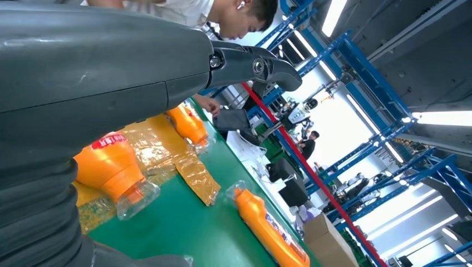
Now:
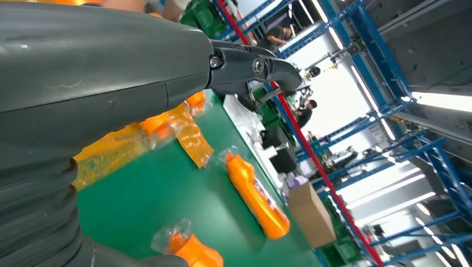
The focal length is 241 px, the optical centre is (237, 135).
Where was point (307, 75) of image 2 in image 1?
[305, 108]
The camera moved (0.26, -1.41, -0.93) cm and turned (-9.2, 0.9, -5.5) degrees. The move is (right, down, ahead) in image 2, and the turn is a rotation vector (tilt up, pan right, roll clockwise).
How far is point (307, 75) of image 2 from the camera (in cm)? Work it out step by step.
In image 1: (305, 108)
Lens distortion: small
With the camera's turn undone = (305, 108) rotated by (9.2, -0.9, 5.5) degrees = (307, 75)
Disparity in x = 307 − 307 = 0 px, too small to triangulate
Depth ≈ 357.5 cm
